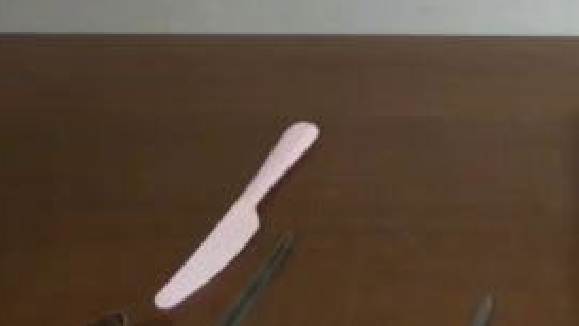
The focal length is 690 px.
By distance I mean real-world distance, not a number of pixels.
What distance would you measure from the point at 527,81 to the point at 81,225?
0.323 metres

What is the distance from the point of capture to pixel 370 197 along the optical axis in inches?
16.24

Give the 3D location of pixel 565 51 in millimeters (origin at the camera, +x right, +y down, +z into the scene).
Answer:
(231, -94, 546)

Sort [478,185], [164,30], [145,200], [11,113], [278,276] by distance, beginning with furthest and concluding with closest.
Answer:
[164,30], [11,113], [145,200], [478,185], [278,276]

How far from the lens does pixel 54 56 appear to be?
65.2 centimetres

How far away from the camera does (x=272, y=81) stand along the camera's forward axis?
1.835 ft

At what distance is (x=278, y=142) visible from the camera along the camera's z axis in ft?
1.568

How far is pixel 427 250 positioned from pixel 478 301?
4.6 cm

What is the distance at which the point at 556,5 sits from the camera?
0.560 metres

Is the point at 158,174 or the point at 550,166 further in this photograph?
the point at 158,174

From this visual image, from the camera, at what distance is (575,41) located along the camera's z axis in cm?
55.9

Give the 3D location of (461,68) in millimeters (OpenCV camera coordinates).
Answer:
(138, -76, 540)

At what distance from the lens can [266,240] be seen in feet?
1.286

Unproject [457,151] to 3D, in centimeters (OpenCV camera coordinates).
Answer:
(11.0, -0.7, 44.2)

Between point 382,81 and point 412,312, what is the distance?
249mm

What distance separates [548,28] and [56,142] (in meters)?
0.399

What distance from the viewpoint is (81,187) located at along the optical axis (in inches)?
18.30

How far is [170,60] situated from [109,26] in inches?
3.61

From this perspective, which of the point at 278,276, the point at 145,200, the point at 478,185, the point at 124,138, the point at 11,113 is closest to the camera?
the point at 278,276

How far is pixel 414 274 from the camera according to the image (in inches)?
13.86

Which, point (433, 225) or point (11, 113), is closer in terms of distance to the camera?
point (433, 225)

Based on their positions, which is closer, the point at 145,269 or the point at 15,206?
the point at 145,269

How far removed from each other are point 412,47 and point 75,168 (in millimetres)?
280
